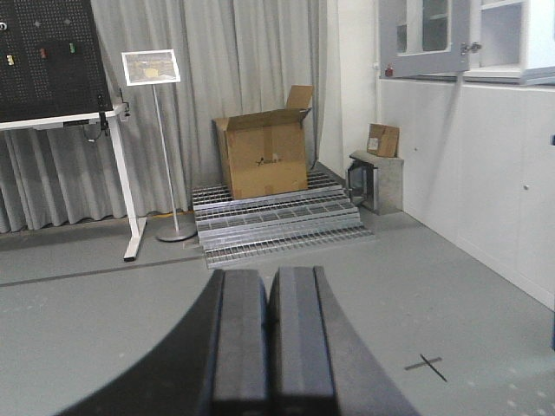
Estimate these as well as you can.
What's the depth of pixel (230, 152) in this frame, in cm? About 254.5 cm
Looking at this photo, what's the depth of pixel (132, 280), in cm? About 221.6 cm
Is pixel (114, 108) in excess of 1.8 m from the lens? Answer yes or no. Yes
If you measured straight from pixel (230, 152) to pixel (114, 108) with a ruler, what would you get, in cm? About 68.0 cm
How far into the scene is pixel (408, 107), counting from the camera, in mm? About 2581 mm
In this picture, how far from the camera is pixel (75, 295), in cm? About 212.2 cm
